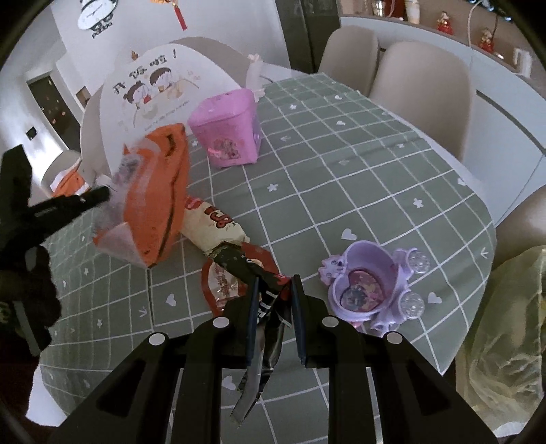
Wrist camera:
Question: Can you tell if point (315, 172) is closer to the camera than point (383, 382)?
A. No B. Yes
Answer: A. No

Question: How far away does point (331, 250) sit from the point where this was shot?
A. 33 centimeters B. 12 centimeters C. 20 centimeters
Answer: C. 20 centimeters

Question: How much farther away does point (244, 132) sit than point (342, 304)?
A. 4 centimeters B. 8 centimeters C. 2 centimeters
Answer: B. 8 centimeters

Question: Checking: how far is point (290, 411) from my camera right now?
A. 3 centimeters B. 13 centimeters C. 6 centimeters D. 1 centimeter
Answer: B. 13 centimeters

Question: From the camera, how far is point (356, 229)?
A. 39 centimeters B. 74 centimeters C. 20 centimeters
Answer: C. 20 centimeters

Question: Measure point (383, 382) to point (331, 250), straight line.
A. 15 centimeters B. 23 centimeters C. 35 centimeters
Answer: A. 15 centimeters

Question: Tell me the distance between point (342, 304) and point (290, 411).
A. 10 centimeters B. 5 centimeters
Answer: A. 10 centimeters

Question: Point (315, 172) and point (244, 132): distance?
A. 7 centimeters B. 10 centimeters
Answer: B. 10 centimeters

